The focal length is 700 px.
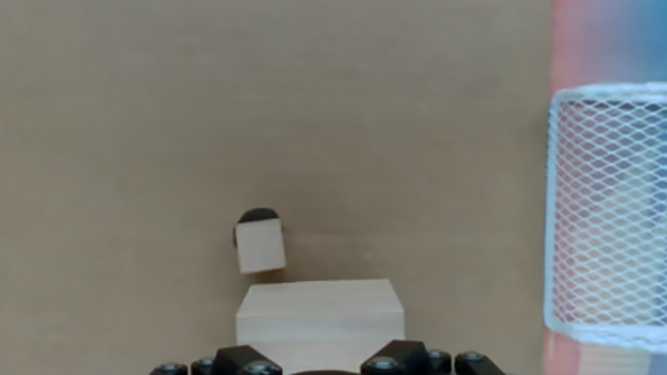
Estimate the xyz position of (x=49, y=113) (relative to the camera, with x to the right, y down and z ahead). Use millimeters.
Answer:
(-126, -33, 311)

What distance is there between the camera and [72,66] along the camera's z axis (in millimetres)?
312

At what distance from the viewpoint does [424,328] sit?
1.082 feet

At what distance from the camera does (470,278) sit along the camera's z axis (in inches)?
13.06

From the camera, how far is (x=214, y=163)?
318 millimetres

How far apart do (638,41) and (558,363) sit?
15.9cm

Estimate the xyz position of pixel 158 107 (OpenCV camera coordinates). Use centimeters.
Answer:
(-7.9, -3.6, 31.5)

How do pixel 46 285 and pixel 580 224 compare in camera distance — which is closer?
pixel 46 285

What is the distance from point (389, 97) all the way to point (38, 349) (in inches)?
7.60

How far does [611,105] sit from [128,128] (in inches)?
8.76

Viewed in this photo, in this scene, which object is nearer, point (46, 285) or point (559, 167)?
point (46, 285)

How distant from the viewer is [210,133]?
318 mm

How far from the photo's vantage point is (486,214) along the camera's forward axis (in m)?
0.33

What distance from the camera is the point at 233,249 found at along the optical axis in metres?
0.32

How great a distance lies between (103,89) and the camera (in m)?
0.31

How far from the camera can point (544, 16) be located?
1.090ft

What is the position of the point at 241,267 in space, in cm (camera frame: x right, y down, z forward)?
(-4.0, 3.5, 30.7)

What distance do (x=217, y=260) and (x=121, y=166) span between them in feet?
0.20

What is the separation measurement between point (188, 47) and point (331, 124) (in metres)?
0.07
